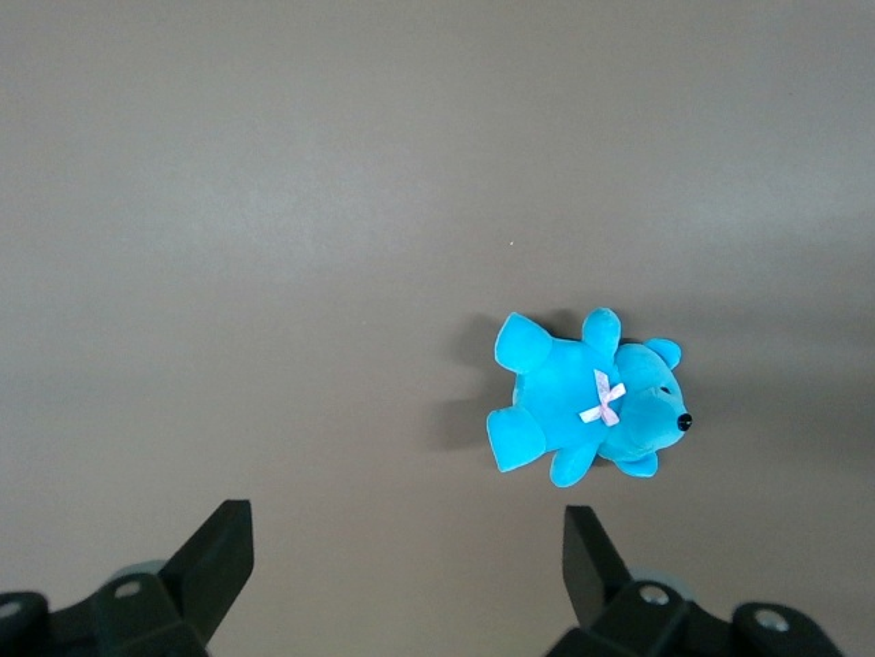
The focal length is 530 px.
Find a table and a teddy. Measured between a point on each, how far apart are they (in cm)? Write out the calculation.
Table: at (274, 204), depth ≈ 53.3 cm
Teddy: at (583, 405), depth ≈ 50.8 cm
Gap across the image ≈ 36.4 cm
Depth gap = 53.3 - 50.8 = 2.5 cm
Straight-line distance = sqrt(gap across the image^2 + depth gap^2) = sqrt(36.4^2 + 2.5^2) = 36.5 cm
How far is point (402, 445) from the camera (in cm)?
57.1
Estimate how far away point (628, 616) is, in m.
0.09
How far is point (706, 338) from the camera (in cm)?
53.9
